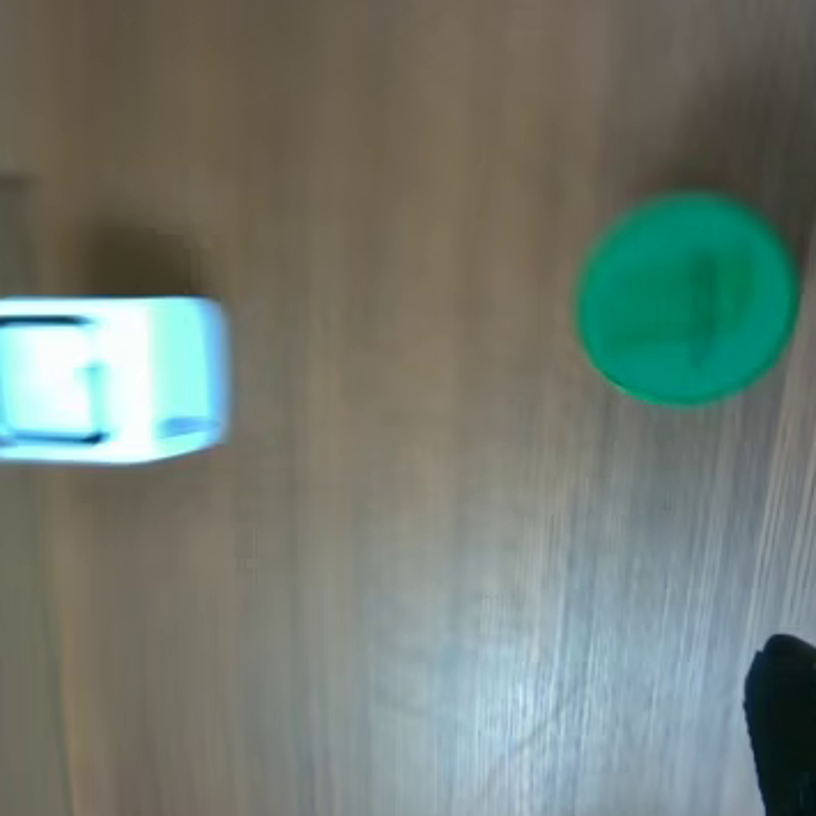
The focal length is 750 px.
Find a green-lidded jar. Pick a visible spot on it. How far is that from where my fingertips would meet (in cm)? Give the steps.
Where the fingertips would meet: at (361, 679), depth: about 9.5 cm
Green-lidded jar: at (686, 290), depth: about 23.6 cm
Forward = object depth - fingertip depth = 23.6 - 9.5 = 14.1 cm
Right of the fingertips: about 10.2 cm
Down from the fingertips: about -7.3 cm
Distance = sqrt(forward^2 + right^2 + down^2) = sqrt(14.1^2 + 10.2^2 + (-7.3)^2) = 18.9 cm
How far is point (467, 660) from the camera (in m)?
0.403
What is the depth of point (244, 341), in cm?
43.9
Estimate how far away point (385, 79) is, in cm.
36.6
